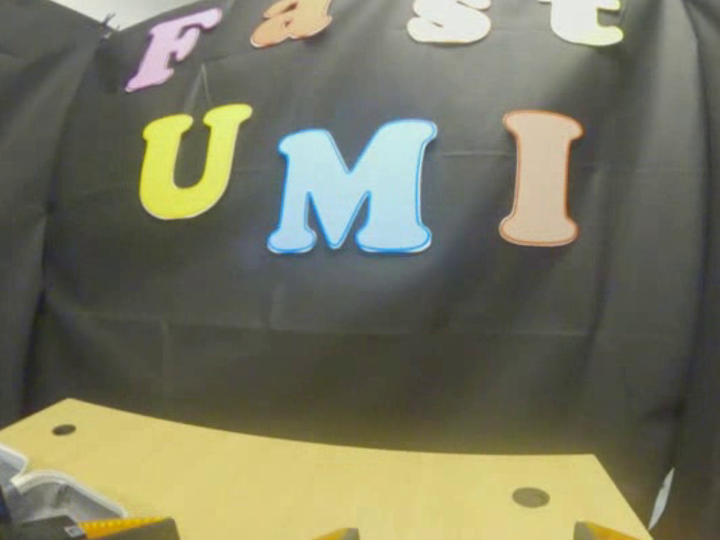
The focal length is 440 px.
the point at column 343, row 362 range from camera:
0.832 m
the point at column 522, row 190 range from camera:
0.767 m
depth of the point at column 677, row 80:
0.692 m
the point at column 349, row 198 depth estimate:
0.853 m
nearest pick (the point at column 116, row 209, the point at column 634, row 335):
the point at column 634, row 335
the point at column 417, row 466 depth:
0.620 m
real distance the point at column 634, row 335 to the point at column 677, row 80:
0.684 m
